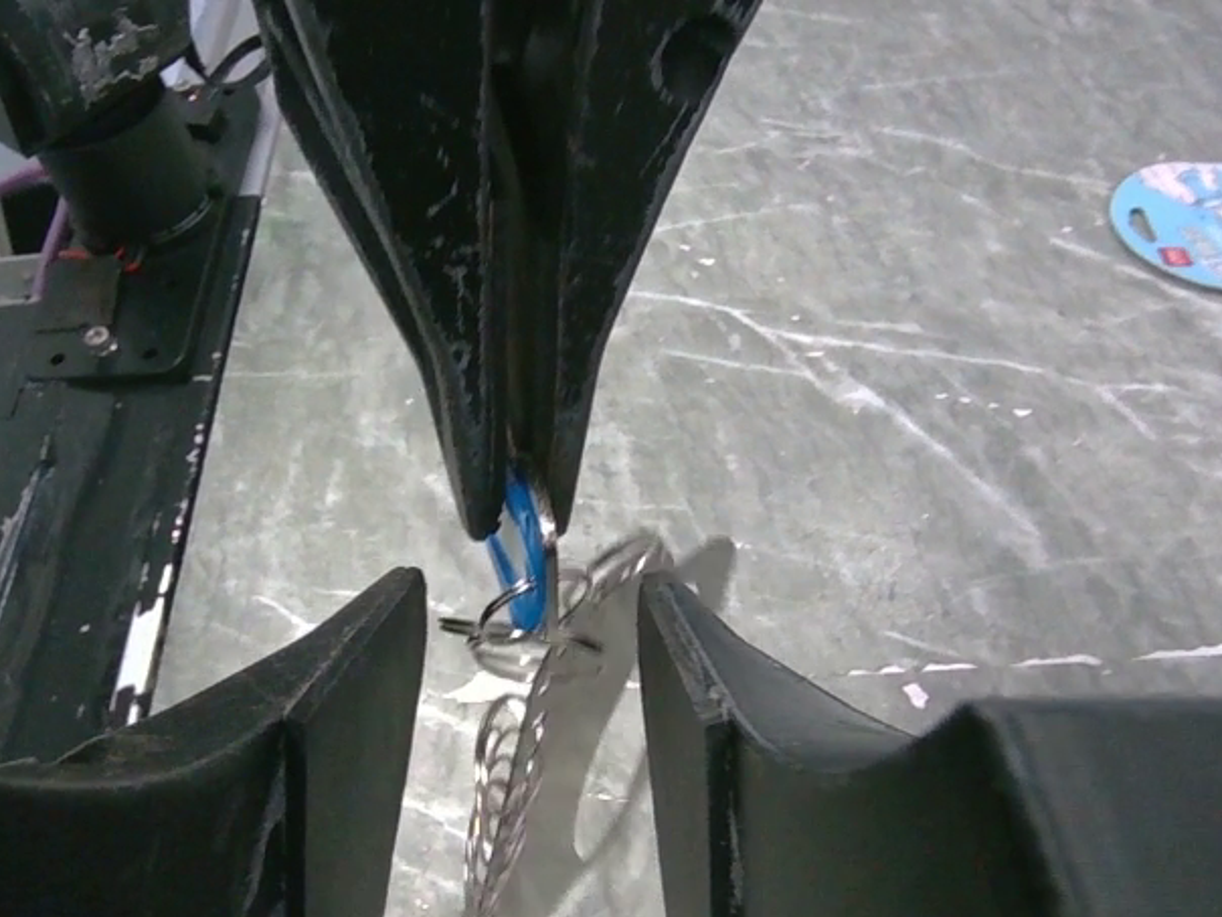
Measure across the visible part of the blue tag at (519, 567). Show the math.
Actual size ≈ 2.1 cm
Edge pixels: (506, 486), (530, 629)
Size in pixels = √((530 − 506)² + (629 − 486)²) = 145 px
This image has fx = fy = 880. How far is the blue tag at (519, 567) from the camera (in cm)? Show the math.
Depth = focal length × actual size ÷ size in pixels = 880 × 2.1 ÷ 145 = 12.7 cm
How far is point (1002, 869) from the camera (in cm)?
3.1
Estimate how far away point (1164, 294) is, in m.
0.368
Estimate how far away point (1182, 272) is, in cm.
37.1
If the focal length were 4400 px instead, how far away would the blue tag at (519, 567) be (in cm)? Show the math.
Depth = focal length × actual size ÷ size in pixels = 4400 × 2.1 ÷ 145 = 63.7 cm
